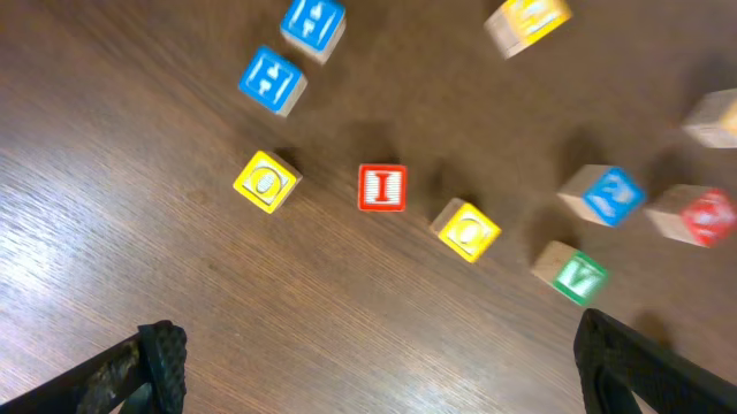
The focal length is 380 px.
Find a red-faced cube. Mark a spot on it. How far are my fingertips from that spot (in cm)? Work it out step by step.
Where the fingertips would meet: at (365, 339), depth ≈ 9.5 cm
Red-faced cube: at (382, 178), depth ≈ 24.2 cm
Ahead = object depth − fingertip depth = 24.2 − 9.5 = 14.7 cm
Right of the fingertips ≈ 0.9 cm
Down from the fingertips ≈ -5.2 cm
Distance = √(ahead² + right² + down²) = √(14.7² + 0.9² + (-5.2)²) = 15.6 cm
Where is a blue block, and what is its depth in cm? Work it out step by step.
Location: (615, 196)
Opposite edges: (597, 214), (631, 180)
Apparent span = √((631 − 597)² + (214 − 180)²) = 48 px
True span ≈ 3.2 cm
Depth = focal length × true span ÷ apparent span = 380 × 3.2 ÷ 48 = 25.3 cm
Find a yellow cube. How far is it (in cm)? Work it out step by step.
Location: (464, 229)
Opposite edges: (450, 246), (479, 212)
Apparent span = √((479 − 450)² + (246 − 212)²) = 45 px
True span ≈ 3.0 cm
Depth = focal length × true span ÷ apparent span = 380 × 3.0 ÷ 45 = 25.3 cm
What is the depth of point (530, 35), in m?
0.236
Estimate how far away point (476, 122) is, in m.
0.271
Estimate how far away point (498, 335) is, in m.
0.294
